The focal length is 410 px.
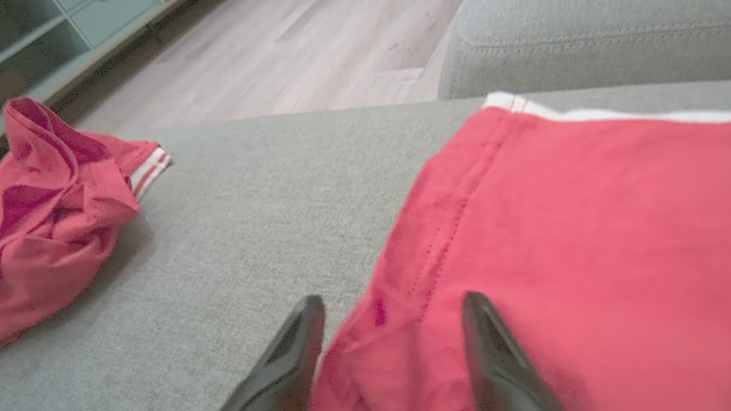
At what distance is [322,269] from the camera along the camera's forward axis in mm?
200

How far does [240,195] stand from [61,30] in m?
2.054

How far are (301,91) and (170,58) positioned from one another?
3.475 feet

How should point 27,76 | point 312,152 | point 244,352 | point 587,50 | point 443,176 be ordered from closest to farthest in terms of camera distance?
point 443,176
point 244,352
point 312,152
point 587,50
point 27,76

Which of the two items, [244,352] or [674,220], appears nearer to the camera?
[674,220]

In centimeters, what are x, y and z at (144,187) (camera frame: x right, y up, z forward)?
(-17.5, 1.3, 34.2)

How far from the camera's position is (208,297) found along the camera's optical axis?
0.213m

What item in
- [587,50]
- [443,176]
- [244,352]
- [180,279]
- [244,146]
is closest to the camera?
[443,176]

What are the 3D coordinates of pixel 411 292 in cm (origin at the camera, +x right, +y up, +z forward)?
(1.4, -2.7, 12.5)

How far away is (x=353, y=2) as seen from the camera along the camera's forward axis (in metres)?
1.741

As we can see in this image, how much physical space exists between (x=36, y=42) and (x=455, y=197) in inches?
91.86

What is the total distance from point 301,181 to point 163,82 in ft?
5.996

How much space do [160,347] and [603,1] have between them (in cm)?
44.3

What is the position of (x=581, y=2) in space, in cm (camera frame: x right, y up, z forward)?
(19.7, 18.4, 39.7)

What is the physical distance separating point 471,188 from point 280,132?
23.6 cm

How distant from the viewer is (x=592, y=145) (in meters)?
0.146

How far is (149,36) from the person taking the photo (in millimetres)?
2463

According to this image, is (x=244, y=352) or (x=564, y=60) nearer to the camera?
(x=244, y=352)

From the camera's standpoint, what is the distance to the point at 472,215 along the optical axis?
13.8cm

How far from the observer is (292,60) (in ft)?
5.022

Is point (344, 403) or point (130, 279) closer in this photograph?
point (344, 403)

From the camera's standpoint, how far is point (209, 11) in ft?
7.973

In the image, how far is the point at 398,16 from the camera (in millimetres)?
1492
